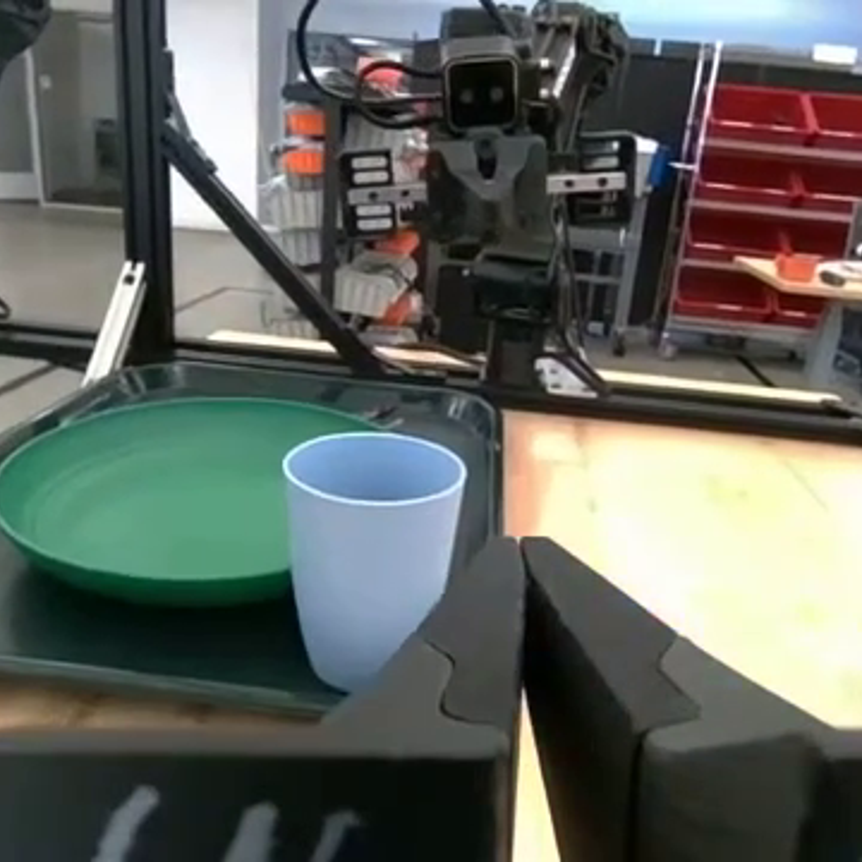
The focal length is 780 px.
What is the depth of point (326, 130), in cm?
241.8
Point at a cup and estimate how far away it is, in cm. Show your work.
Pixel: (369, 556)
Endpoints: (291, 566), (451, 556)
Size in the image = sqrt((451 - 291)^2 + (566 - 556)^2) = 160 px
Real size: about 6.9 cm
Depth = focal length * real size / size in the image = 780 * 6.9 / 160 = 33.6 cm
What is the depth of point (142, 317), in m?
0.724
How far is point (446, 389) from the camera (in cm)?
70.8
